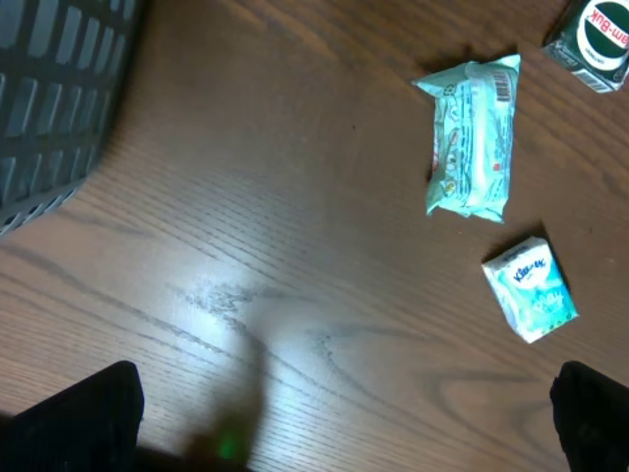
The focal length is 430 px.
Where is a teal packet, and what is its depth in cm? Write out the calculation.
Position in the image: (469, 89)
Opposite edges: (455, 211), (468, 61)
Span in pixels = √((468 − 455)² + (211 − 61)²) = 151 px
Actual span ≈ 10.9 cm
Distance from the camera = focal length × actual span / span in pixels = 430 × 10.9 / 151 = 31.0 cm
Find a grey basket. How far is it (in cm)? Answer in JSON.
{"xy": [24, 58], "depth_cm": 16.9}
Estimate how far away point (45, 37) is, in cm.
17.8
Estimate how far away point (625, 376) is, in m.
0.40
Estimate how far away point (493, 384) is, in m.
0.40
